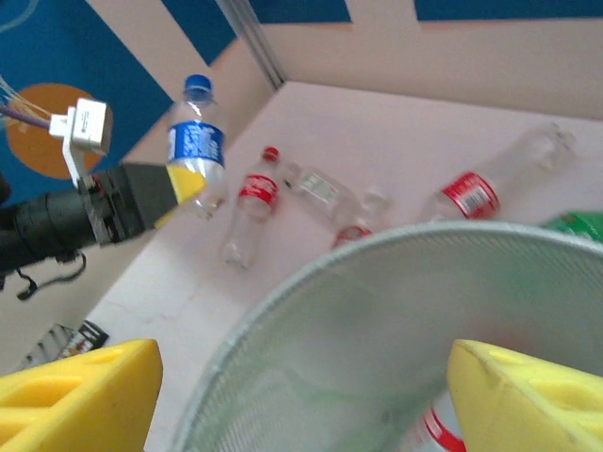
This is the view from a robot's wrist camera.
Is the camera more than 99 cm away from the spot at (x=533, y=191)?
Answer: No
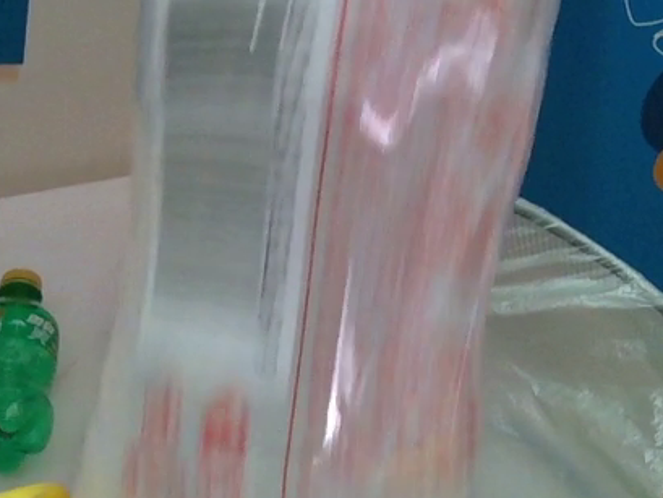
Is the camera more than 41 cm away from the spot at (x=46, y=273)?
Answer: Yes
